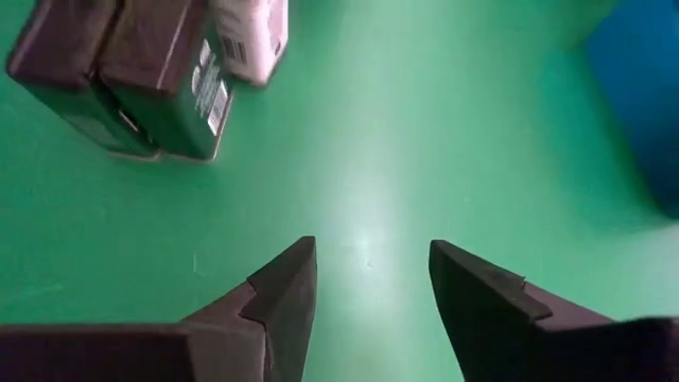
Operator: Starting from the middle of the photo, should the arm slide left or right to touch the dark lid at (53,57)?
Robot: left
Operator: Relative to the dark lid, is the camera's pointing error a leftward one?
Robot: no
